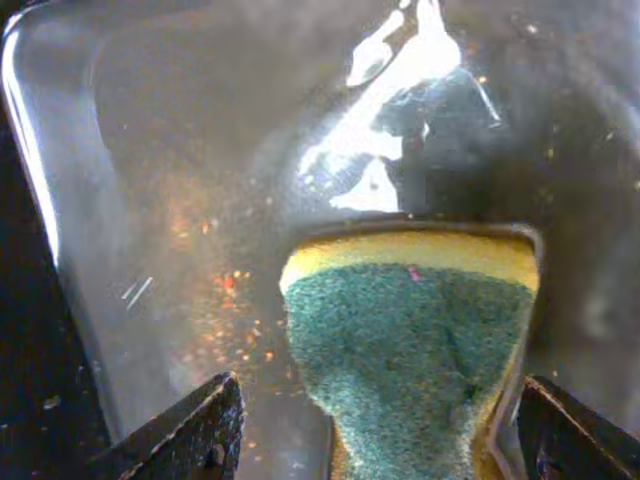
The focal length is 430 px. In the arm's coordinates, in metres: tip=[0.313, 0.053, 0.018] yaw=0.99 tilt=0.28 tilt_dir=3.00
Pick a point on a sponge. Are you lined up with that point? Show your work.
Sponge: at (410, 332)
Spot straight below the gripper: (377, 397)
Error right in the picture ≈ 0.007 m
Error up in the picture ≈ 0.017 m
Picture right, in the arm's axes = (cos(yaw), sin(yaw)) = (cos(0.99), sin(0.99)) = (0.549, 0.836)
Picture up, in the arm's axes = (-sin(yaw), cos(yaw)) = (-0.836, 0.549)
Move = error right × picture right + error up × picture up = 0.007 × (0.549, 0.836) + 0.017 × (-0.836, 0.549) = (-0.010, 0.015) m
New position = tip + move = (0.313, 0.053) + (-0.010, 0.015) = (0.303, 0.068) m
Distance to move = √((-0.010)² + 0.015²) = 0.018 m
Lined up (within 0.02 m)? 0.018 < 0.02, so yes
